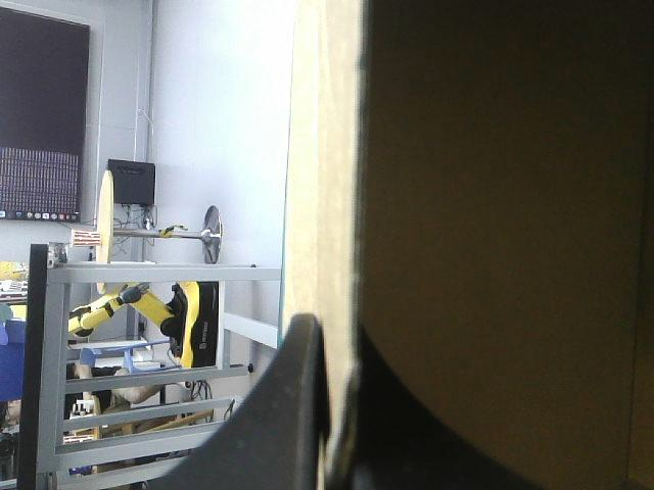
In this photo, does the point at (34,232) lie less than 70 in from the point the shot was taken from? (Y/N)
N.
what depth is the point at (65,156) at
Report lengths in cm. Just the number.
442.4
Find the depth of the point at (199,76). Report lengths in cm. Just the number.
383.1
